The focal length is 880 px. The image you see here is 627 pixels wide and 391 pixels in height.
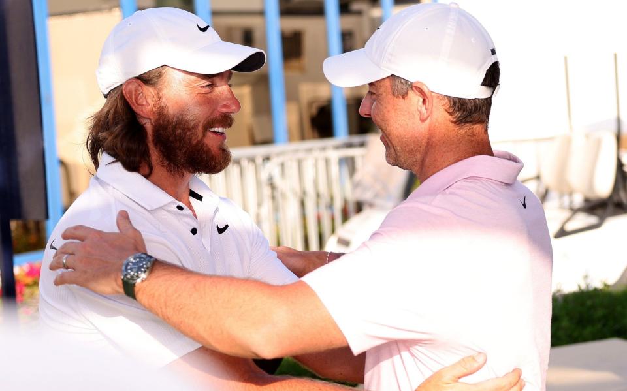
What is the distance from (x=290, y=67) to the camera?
33.3 ft

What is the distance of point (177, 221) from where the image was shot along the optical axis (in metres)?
2.68

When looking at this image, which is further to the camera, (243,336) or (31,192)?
(31,192)

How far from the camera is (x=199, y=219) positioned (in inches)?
112

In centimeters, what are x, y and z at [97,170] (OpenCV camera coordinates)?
(-68, -8, 276)

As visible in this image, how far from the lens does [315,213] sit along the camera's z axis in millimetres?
8922

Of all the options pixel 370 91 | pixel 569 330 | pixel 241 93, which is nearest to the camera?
pixel 370 91

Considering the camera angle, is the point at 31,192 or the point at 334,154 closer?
the point at 31,192

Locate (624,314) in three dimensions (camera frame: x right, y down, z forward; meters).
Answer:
(2.25, 0.86, 6.36)

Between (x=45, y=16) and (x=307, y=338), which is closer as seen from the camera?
(x=307, y=338)

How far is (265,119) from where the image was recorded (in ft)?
32.7

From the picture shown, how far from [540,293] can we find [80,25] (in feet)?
23.0

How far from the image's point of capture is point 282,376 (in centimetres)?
263

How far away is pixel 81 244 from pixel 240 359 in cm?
57

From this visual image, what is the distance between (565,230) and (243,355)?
6.32 metres

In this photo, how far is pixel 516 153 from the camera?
9383 mm

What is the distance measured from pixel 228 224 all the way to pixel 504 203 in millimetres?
1010

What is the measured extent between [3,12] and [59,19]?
5293 mm

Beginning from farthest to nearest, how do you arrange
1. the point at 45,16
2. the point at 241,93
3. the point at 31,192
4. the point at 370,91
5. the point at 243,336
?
1. the point at 241,93
2. the point at 45,16
3. the point at 31,192
4. the point at 370,91
5. the point at 243,336

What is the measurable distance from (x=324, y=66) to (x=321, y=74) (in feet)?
25.2

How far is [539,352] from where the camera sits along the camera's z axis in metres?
2.33

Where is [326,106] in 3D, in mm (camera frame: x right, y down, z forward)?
(159, -1059, 10438)

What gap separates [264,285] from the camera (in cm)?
212
